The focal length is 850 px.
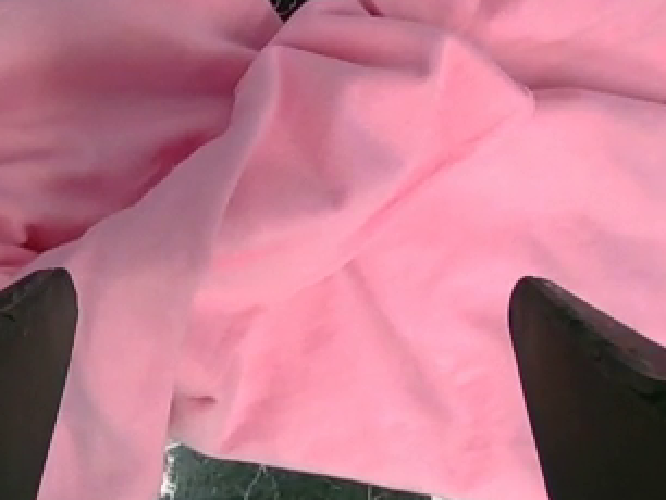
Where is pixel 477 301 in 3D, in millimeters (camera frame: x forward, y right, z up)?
(348, 58, -20)

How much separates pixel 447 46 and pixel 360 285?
98 millimetres

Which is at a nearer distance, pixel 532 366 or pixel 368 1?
pixel 532 366

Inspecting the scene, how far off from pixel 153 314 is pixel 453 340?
16.5cm

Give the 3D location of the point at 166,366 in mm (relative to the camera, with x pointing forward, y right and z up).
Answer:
(222, -43, -30)

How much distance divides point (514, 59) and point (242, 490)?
0.658ft

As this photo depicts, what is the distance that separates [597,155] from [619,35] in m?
0.05

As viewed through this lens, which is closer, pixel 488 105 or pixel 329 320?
pixel 488 105

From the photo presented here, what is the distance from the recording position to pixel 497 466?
1.187 feet

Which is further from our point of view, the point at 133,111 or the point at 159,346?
the point at 133,111

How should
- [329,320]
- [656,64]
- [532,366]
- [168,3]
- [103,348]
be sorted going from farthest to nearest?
[656,64] > [329,320] > [168,3] > [103,348] > [532,366]

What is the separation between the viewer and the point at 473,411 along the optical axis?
0.36 meters

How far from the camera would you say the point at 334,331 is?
1.063ft

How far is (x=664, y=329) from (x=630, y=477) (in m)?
0.32

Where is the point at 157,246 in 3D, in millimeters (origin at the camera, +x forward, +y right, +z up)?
(209, -43, 1)

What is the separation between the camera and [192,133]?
10.96 inches

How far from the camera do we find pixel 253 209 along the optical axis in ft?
0.84

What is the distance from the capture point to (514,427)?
36.4 cm

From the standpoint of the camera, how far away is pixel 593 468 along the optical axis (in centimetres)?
11.5

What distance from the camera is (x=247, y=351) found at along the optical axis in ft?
1.01

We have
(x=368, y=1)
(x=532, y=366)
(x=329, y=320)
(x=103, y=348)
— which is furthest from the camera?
(x=329, y=320)

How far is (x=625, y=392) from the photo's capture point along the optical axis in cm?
10.2

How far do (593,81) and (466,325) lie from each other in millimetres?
112
